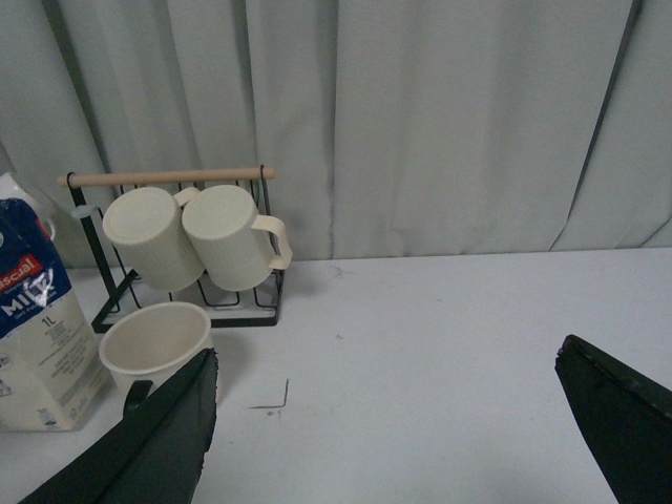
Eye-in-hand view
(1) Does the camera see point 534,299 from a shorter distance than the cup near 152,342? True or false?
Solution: false
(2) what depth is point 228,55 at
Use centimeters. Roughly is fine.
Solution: approx. 45 cm
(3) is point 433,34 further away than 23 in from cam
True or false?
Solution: false
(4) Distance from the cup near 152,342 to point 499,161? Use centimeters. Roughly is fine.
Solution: approx. 46 cm
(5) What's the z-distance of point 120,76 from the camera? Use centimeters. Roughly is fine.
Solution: approx. 46 cm
